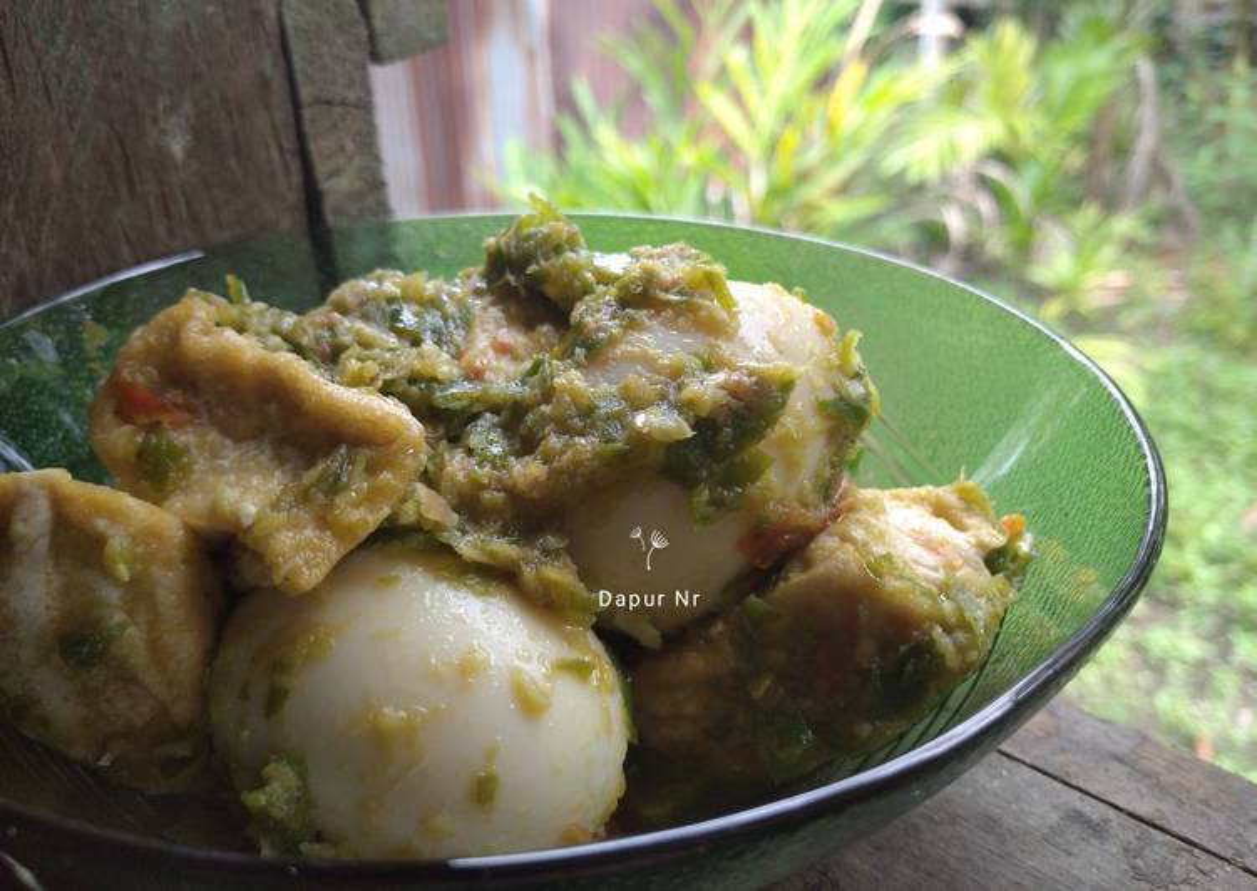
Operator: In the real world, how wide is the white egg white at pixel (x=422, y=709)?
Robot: Around 1.7 inches
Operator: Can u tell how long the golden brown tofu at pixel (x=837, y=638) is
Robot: Around 1.9 inches
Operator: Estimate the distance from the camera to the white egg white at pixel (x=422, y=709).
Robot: Around 6.8 inches
